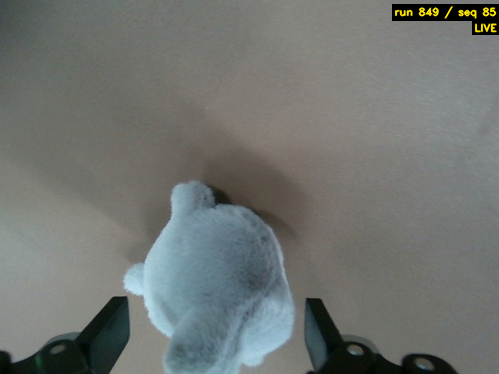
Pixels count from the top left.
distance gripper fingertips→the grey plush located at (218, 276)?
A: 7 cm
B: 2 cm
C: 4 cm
C
